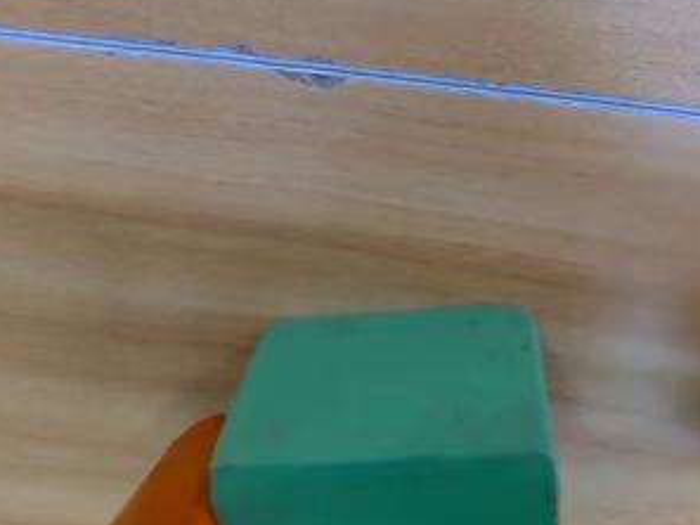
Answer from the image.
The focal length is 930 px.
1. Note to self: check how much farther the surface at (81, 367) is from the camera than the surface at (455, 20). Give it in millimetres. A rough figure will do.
26
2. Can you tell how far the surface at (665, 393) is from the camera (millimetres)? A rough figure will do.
140
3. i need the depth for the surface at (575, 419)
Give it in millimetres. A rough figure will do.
144
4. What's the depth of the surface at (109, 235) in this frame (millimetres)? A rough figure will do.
141
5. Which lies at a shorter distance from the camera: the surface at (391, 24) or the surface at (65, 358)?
surface at (391, 24)
